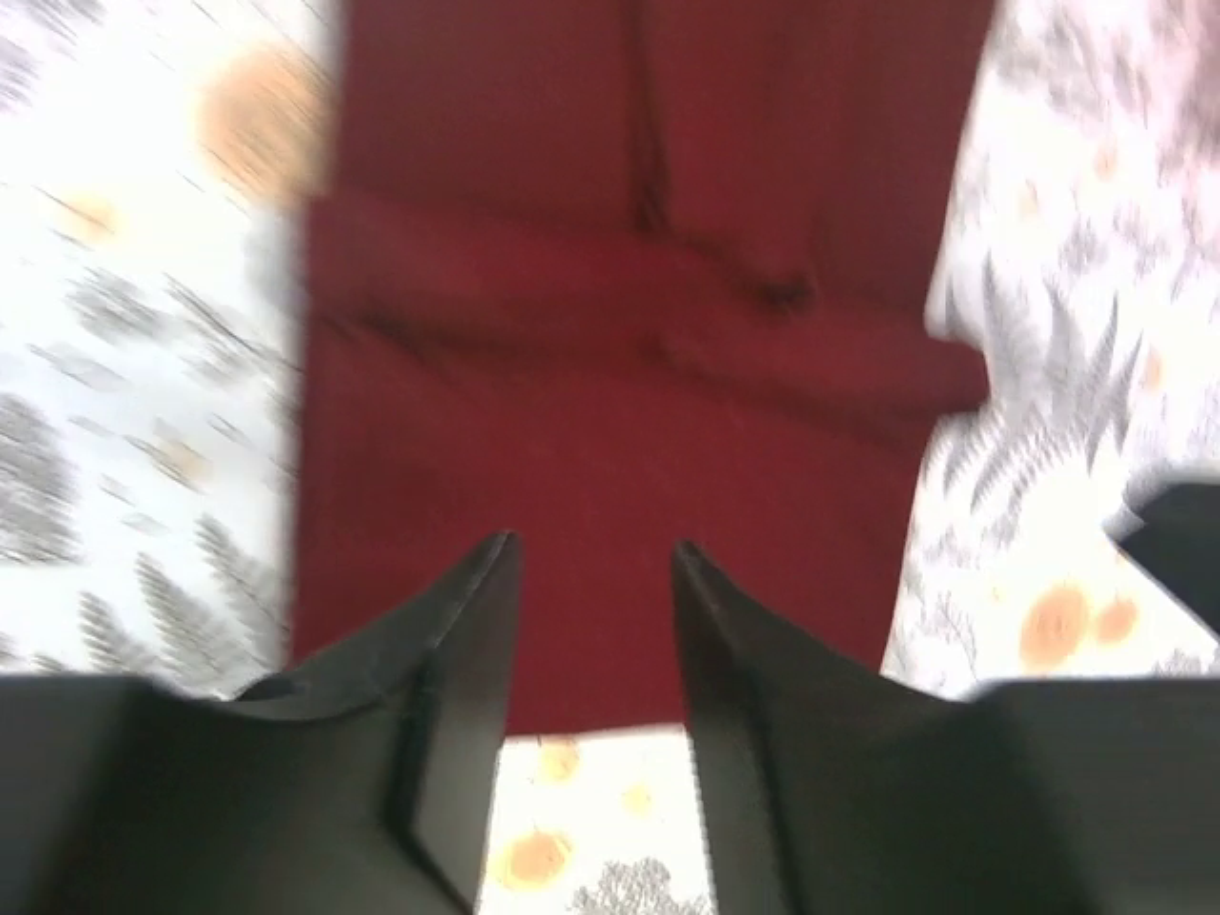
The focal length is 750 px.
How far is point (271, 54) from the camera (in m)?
0.194
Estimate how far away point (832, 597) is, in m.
0.282
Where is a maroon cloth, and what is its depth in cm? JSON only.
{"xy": [561, 353], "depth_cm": 22.0}
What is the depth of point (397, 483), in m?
0.217
